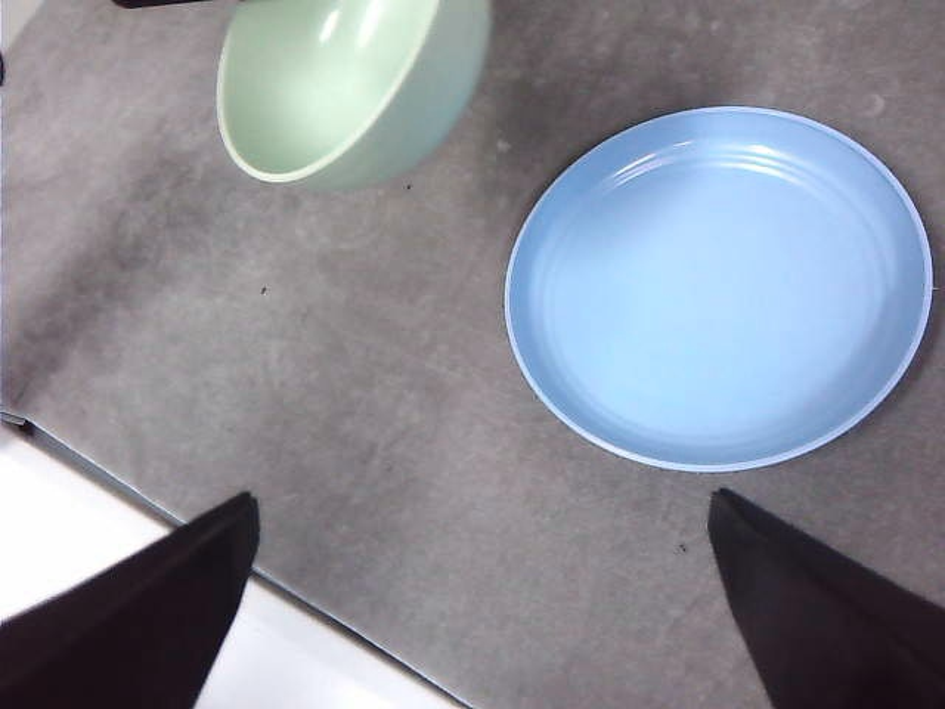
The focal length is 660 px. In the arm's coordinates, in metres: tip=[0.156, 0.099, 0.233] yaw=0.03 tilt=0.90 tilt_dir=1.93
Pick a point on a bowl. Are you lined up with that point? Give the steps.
Bowl: pixel (347, 89)
Going straight down, the gripper lands at: (659, 616)
Gap right in the image ≈ -0.108 m
Gap up in the image ≈ 0.235 m
Image right, in the arm's axes = (cos(yaw), sin(yaw)) = (cos(0.03), sin(0.03)) = (1.000, 0.030)
Image up, in the arm's axes = (-sin(yaw), cos(yaw)) = (-0.030, 1.000)
Move = gap right × image right + gap up × image up = -0.108 × (1.000, 0.030) + 0.235 × (-0.030, 1.000) = (-0.115, 0.232) m
New position = tip + move = (0.156, 0.099) + (-0.115, 0.232) = (0.041, 0.331) m
Distance to move = √((-0.115)² + 0.232²) = 0.259 m
Lined up (within 0.02 m)? 0.259 ≥ 0.02, so no
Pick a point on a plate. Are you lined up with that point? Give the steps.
Plate: pixel (724, 288)
Going straight down, the gripper lands at: (659, 616)
Gap right in the image ≈ 0.051 m
Gap up in the image ≈ 0.158 m
Image right, in the arm's axes = (cos(yaw), sin(yaw)) = (cos(0.03), sin(0.03)) = (1.000, 0.030)
Image up, in the arm's axes = (-sin(yaw), cos(yaw)) = (-0.030, 1.000)
Move = gap right × image right + gap up × image up = 0.051 × (1.000, 0.030) + 0.158 × (-0.030, 1.000) = (0.046, 0.160) m
New position = tip + move = (0.156, 0.099) + (0.046, 0.160) = (0.202, 0.259) m
Distance to move = √(0.046² + 0.160²) = 0.166 m
Lined up (within 0.02 m)? 0.166 ≥ 0.02, so no
